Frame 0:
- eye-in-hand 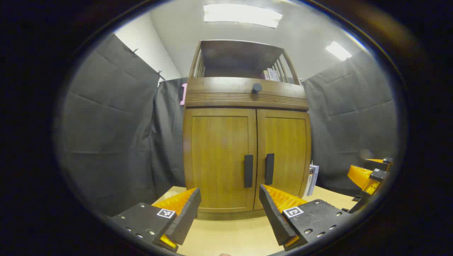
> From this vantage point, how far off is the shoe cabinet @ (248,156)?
The shoe cabinet @ (248,156) is at a depth of 35.5 cm.
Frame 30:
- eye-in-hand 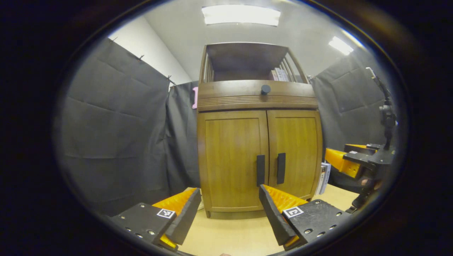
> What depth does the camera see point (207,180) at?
The photo places point (207,180) at a depth of 38.9 cm.
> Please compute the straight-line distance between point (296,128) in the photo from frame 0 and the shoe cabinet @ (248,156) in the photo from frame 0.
The distance separating point (296,128) in the photo from frame 0 and the shoe cabinet @ (248,156) in the photo from frame 0 is roughly 23.1 cm.
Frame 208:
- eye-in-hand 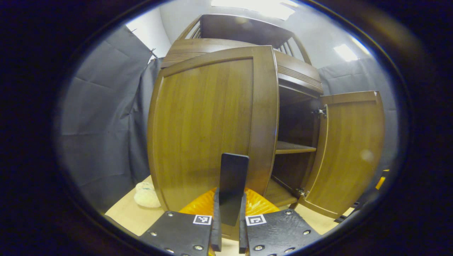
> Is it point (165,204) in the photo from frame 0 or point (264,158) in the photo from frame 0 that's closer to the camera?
Out of point (165,204) in the photo from frame 0 and point (264,158) in the photo from frame 0, closest to the camera is point (165,204) in the photo from frame 0.
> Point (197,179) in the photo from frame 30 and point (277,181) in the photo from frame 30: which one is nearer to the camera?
Measured from the camera, the closer of point (197,179) in the photo from frame 30 and point (277,181) in the photo from frame 30 is point (277,181) in the photo from frame 30.
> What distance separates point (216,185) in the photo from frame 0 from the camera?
The estimated depth of point (216,185) in the photo from frame 0 from the camera is 35.9 cm.
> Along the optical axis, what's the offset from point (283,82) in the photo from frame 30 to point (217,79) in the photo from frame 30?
Along the viewing axis, point (217,79) in the photo from frame 30 lies beyond point (283,82) in the photo from frame 30 by 37.0 cm.
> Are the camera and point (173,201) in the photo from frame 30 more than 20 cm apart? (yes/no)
No.
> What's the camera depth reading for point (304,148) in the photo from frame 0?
Measured from the camera, point (304,148) in the photo from frame 0 is 37.1 cm away.
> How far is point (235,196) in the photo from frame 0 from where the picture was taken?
Point (235,196) in the photo from frame 0 has a depth from the camera of 35.8 cm.
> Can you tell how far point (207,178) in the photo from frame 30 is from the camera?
Point (207,178) in the photo from frame 30 has a depth from the camera of 38.9 cm.
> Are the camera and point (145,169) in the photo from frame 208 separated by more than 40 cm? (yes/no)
Yes.
